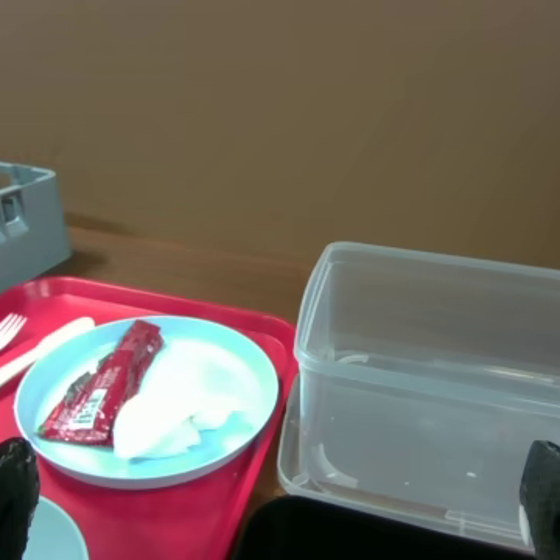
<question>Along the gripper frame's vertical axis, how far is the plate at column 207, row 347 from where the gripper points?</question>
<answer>down by 0.161 m</answer>
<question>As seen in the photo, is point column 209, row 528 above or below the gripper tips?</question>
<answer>below</answer>
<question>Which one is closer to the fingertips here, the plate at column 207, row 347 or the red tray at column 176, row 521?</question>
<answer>red tray</answer>
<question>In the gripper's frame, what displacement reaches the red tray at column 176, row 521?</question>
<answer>left by 0.060 m; down by 0.174 m; forward by 0.131 m</answer>
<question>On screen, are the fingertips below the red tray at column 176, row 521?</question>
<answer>no</answer>
